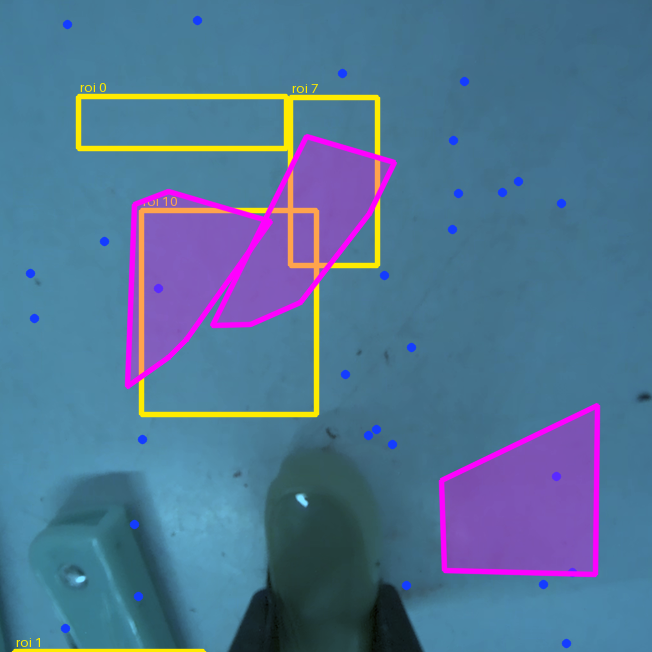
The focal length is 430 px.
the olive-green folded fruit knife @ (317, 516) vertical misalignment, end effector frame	Up 1.1 inches
